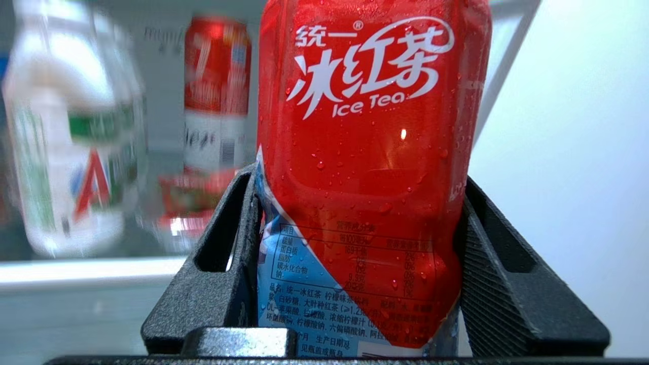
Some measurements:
Q: Please determine whether the point at x=176, y=239 is closer to the camera than the point at x=157, y=323. Yes or no?
A: no
Q: Which sits closer to the camera, the point at x=273, y=126 or the point at x=36, y=194, in this frame?
A: the point at x=273, y=126
Q: depth from camera for the red ice tea bottle at x=372, y=151
[metres] No need to be exact.
A: 0.07 m
Q: Checking: how far is the point at x=67, y=206 from my camera right now in metres? No need to be exact.
A: 0.18 m
Q: Estimate the distance between the camera and the point at x=421, y=266. [metres] No need to be exact.
A: 0.07 m
Q: Is the separation between the point at x=428, y=250 and the camera under 0.03 m? Yes or no?
A: no
Q: How far is the point at x=428, y=250 from the point at x=157, y=323 in metres? No need to be exact.
A: 0.06 m
